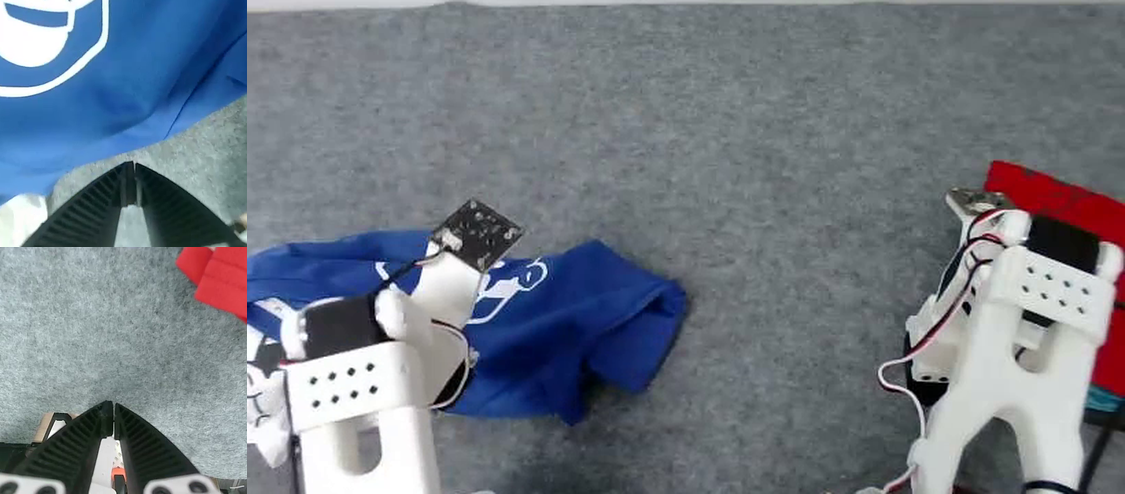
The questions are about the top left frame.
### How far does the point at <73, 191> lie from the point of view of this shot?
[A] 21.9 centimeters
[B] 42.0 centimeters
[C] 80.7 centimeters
A

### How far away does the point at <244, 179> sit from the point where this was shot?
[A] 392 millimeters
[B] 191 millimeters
B

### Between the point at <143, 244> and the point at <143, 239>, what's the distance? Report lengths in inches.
0.2 inches.

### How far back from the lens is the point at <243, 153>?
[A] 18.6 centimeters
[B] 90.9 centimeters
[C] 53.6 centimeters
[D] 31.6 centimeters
A

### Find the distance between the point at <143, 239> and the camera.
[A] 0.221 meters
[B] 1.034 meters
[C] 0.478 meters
A

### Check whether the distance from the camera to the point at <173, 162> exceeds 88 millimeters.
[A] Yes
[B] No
A

